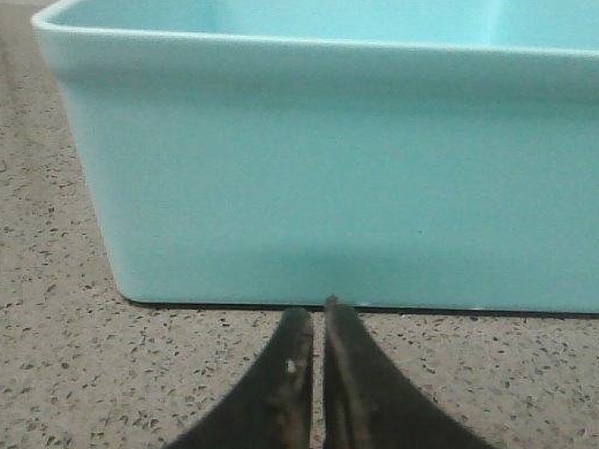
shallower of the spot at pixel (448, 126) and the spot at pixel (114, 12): the spot at pixel (448, 126)
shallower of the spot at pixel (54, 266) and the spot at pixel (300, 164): the spot at pixel (300, 164)
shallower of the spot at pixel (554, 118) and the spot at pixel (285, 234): the spot at pixel (554, 118)
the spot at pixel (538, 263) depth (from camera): 196 millimeters
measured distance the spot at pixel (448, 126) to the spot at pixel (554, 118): 30 millimeters
